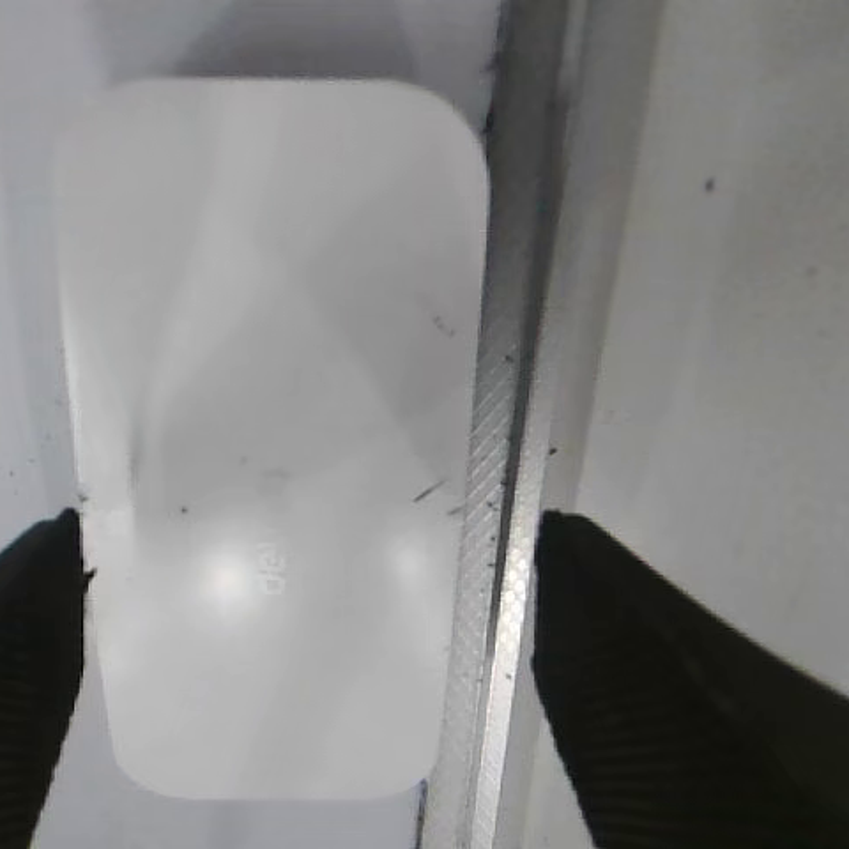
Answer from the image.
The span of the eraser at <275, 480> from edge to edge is 5.9 cm.
